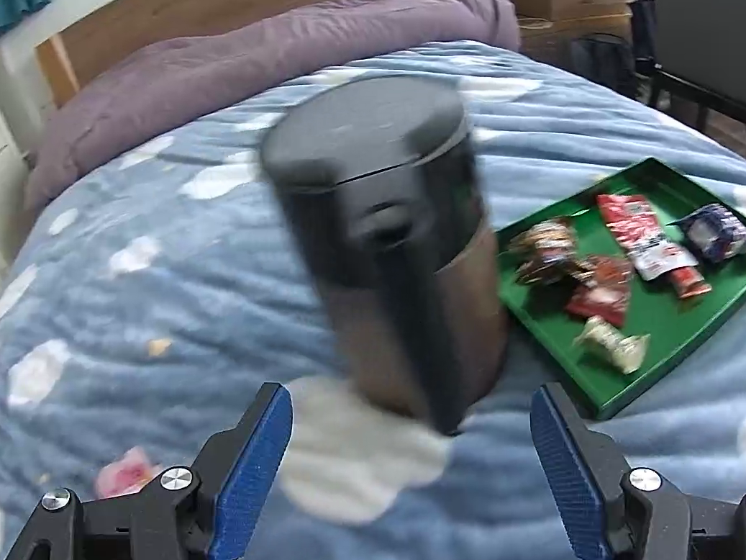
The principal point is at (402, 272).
What is the position of the canister expressed in the camera frame? Axes: x right, y down, z forward. Answer in centimeters.

(-0.3, -0.9, 16.2)

